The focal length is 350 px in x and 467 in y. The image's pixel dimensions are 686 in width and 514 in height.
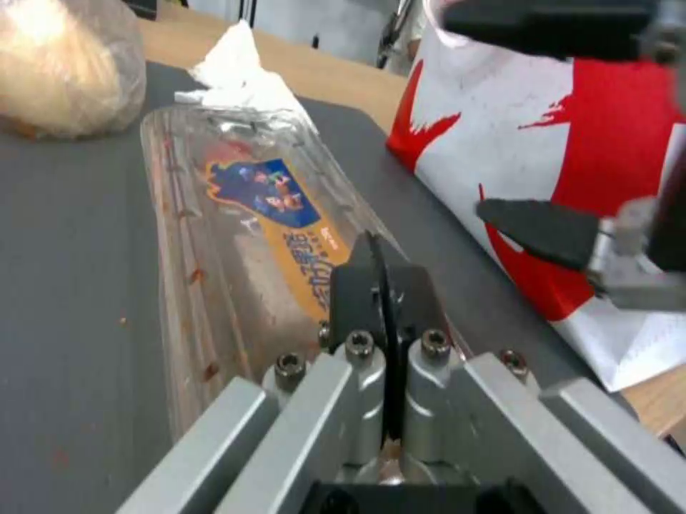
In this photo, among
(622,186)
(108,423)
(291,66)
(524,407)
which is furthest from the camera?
(291,66)

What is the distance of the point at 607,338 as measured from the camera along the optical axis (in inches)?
8.63

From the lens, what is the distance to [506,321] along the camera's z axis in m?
0.246

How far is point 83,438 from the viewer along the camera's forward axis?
0.377ft

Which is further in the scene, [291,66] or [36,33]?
[291,66]

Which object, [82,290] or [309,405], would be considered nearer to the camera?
[309,405]

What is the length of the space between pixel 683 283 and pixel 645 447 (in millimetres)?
97

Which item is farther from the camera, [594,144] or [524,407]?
[594,144]

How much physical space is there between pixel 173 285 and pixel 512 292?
0.244 meters

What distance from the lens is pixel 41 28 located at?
19.9cm

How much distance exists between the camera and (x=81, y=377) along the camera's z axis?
5.01 inches

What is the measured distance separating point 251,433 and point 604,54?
0.379 feet

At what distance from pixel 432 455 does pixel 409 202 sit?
253 mm

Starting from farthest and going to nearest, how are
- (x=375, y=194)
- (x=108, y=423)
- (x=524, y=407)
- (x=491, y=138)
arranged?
(x=375, y=194)
(x=491, y=138)
(x=108, y=423)
(x=524, y=407)

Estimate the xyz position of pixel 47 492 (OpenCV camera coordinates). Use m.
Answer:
(-0.088, 0.053, 0.103)

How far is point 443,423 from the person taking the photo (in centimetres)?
9.0

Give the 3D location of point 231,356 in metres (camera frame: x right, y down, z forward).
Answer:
(-0.051, 0.034, 0.161)

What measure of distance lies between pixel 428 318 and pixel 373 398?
0.026 meters

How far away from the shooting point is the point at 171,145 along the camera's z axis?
0.243m

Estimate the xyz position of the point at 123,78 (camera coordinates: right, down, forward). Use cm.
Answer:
(-14.6, -9.0, 23.0)

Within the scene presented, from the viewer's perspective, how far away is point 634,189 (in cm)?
19.3

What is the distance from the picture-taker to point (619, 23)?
8.7 cm

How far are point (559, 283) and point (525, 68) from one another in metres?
0.109
